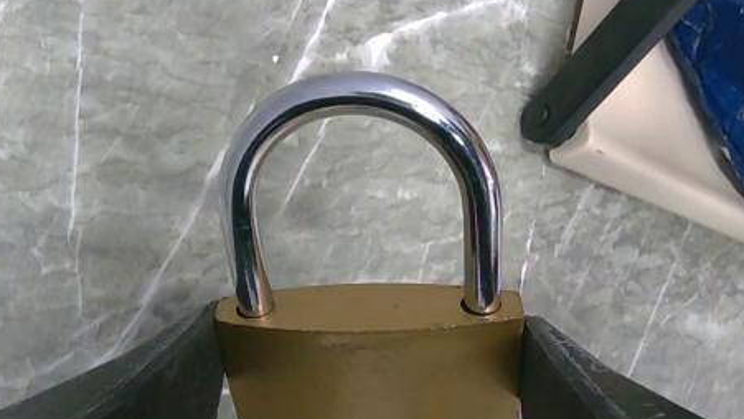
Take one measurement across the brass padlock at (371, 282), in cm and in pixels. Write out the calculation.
True size ≈ 5.5 cm
Endpoints: (236, 282), (499, 282)
Apparent size = 499 − 236 = 263 px
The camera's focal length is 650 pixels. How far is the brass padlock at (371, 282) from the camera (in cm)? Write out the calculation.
Distance from the camera = focal length × true size / apparent size = 650 × 5.5 / 263 = 13.6 cm
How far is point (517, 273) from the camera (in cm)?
33.1
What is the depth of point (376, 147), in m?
0.271
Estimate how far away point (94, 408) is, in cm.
8.7
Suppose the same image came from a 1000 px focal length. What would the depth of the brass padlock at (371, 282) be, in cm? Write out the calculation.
Distance from the camera = focal length × true size / apparent size = 1000 × 5.5 / 263 = 20.9 cm
